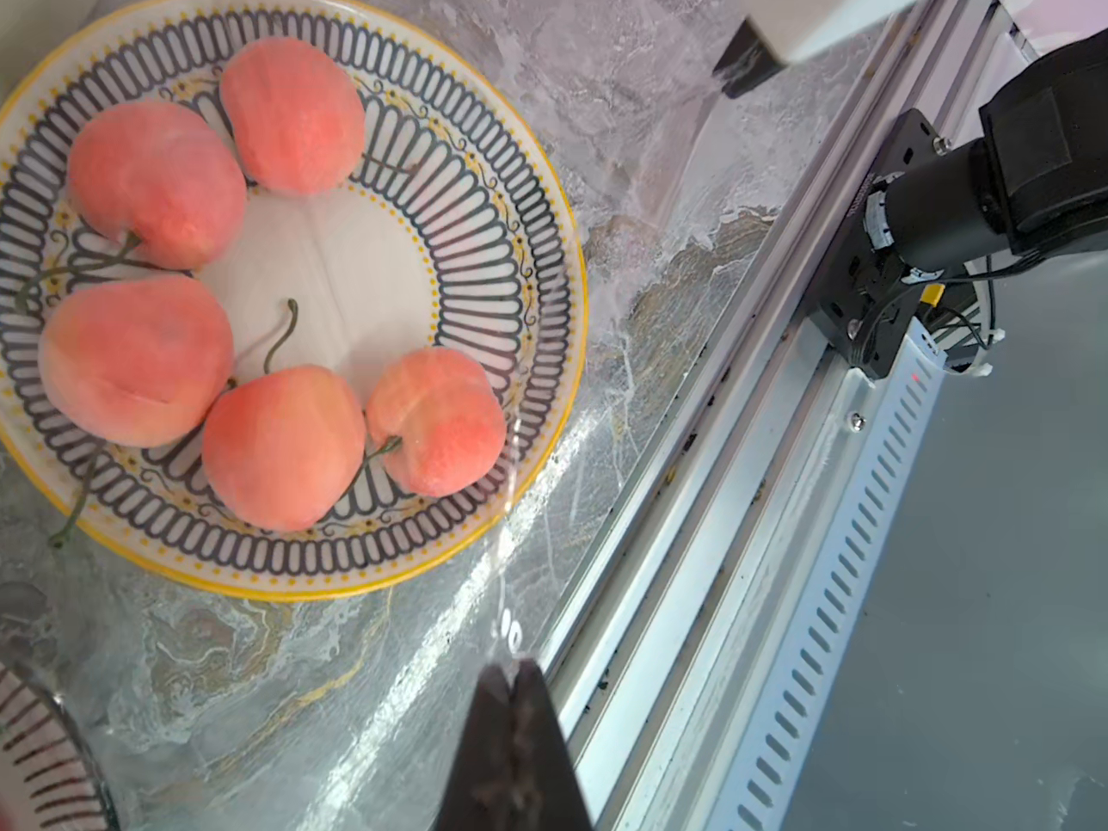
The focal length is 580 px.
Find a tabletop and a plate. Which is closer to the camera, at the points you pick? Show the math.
Tabletop: pixel (632, 80), depth ≈ 32.8 cm
Plate: pixel (477, 213), depth ≈ 25.8 cm
Comparison: 25.8 < 32.8
Answer: plate
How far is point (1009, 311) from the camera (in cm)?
43.6
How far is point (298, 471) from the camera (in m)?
0.180
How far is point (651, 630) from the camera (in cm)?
27.2
